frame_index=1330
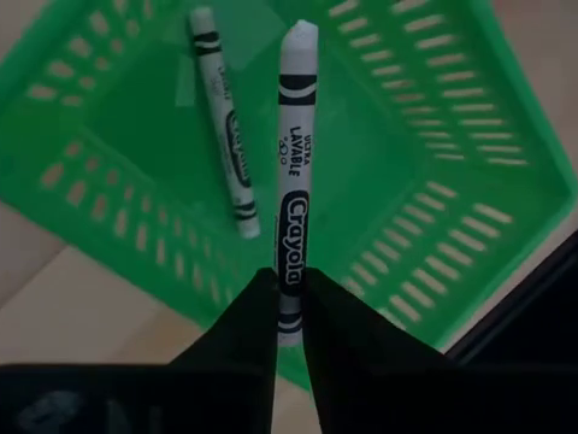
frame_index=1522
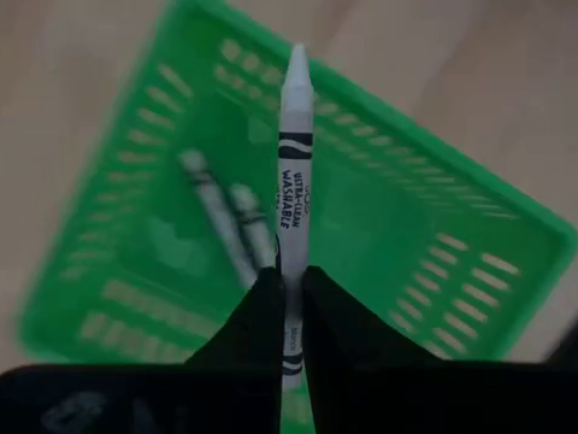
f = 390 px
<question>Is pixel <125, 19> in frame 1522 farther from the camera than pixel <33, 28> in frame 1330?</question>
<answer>Yes</answer>
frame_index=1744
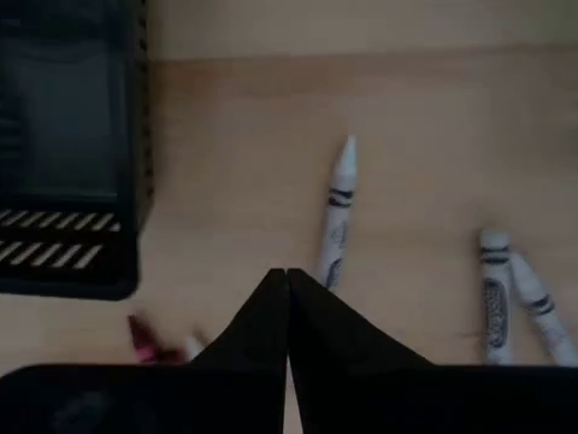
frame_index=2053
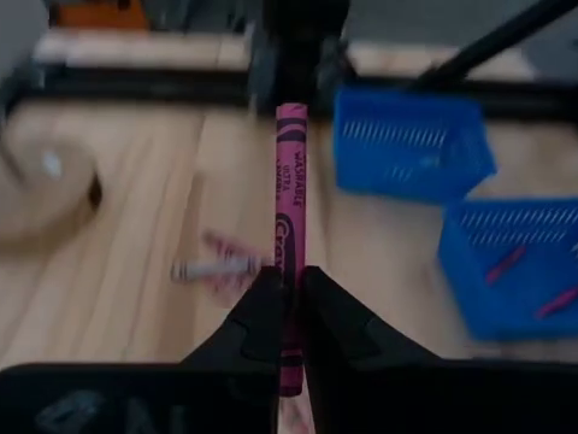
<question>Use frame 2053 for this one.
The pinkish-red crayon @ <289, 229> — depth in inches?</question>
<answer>4.0</answer>
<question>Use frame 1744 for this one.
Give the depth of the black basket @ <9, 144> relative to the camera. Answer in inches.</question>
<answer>5.6</answer>
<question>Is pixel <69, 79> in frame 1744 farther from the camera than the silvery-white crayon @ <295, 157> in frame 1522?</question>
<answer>Yes</answer>
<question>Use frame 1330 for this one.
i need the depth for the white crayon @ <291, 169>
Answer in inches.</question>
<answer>3.4</answer>
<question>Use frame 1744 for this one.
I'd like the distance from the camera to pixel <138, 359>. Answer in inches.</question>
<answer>6.3</answer>
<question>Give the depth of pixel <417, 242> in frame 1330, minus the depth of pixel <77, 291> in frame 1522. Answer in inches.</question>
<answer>1.6</answer>
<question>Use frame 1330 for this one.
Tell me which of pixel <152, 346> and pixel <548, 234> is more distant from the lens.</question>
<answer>pixel <152, 346></answer>
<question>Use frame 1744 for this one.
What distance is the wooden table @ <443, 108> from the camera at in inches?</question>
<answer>5.5</answer>
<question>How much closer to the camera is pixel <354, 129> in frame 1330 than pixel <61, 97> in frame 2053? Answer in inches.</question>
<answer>12.6</answer>
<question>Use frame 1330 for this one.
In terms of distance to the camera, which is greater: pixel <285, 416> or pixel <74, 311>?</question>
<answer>pixel <285, 416></answer>
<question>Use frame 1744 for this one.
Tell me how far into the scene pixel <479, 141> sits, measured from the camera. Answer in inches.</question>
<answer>5.6</answer>
